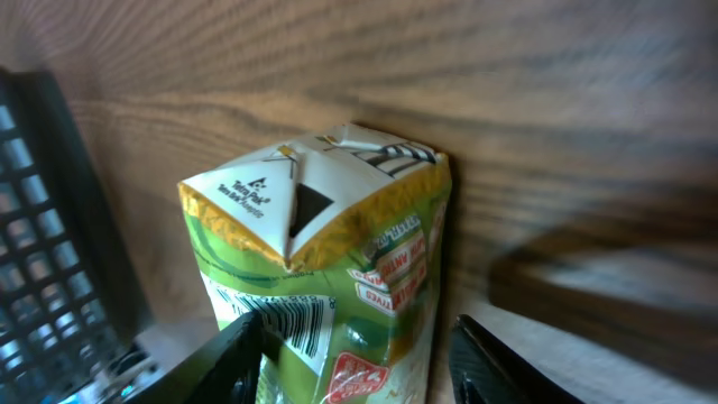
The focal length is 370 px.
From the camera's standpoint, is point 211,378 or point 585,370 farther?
point 585,370

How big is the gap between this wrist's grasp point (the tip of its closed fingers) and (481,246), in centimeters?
4.1

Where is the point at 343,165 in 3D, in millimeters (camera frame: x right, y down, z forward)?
(-3, -8, 85)

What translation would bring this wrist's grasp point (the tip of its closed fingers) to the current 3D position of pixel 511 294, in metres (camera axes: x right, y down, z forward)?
(0.042, -0.010, 0.002)

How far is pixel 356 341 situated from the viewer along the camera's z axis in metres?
0.08

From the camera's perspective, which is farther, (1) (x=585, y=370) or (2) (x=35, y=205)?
(2) (x=35, y=205)

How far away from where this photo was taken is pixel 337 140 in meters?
0.10

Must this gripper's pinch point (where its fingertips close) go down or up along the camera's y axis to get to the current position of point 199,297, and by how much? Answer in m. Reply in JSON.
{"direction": "down", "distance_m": 0.044}

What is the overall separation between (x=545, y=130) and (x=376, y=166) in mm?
37

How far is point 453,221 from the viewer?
0.331ft

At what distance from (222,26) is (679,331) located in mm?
166

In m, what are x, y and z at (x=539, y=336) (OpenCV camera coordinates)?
(0.048, 0.036, 0.095)

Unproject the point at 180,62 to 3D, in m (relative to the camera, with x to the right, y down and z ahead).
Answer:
(-0.085, -0.067, 0.175)

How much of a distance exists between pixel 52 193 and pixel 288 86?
38.0cm

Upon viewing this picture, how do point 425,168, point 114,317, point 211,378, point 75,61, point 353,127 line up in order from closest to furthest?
1. point 211,378
2. point 425,168
3. point 353,127
4. point 75,61
5. point 114,317

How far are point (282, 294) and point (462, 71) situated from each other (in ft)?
0.21

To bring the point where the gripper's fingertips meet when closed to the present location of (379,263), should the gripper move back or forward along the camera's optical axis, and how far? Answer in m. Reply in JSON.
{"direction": "back", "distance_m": 0.019}

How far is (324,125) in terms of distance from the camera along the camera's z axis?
0.12 meters

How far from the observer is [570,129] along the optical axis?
74 mm

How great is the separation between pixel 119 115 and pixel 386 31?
249 mm

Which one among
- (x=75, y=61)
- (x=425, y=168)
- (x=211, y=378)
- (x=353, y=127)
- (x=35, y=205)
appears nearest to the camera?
(x=211, y=378)

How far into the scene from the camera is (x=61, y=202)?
1.242ft

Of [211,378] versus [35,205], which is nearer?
[211,378]

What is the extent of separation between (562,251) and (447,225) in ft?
0.10

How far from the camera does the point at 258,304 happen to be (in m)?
0.08

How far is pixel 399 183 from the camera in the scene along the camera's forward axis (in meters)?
0.08

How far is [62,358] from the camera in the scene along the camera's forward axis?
38.7cm
